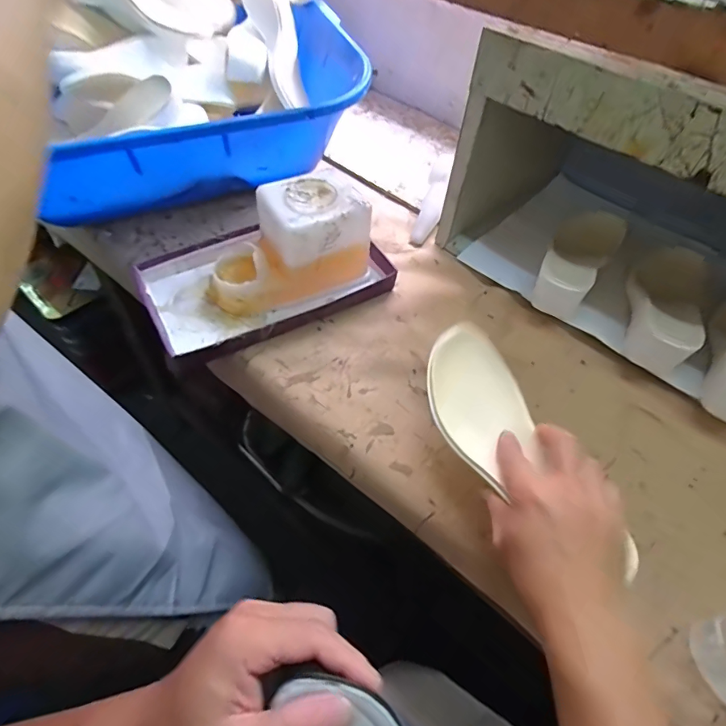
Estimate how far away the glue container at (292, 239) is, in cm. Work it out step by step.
Edge pixels: (209, 279), (370, 227)
Physical size ≈ 22.0 cm
Size in the image = √((370 - 209)² + (279 - 227)²) = 169 px
Focal length ≈ 450 px
Depth = focal length · physical size / size in the image = 450 · 22.0 / 169 = 58.6 cm
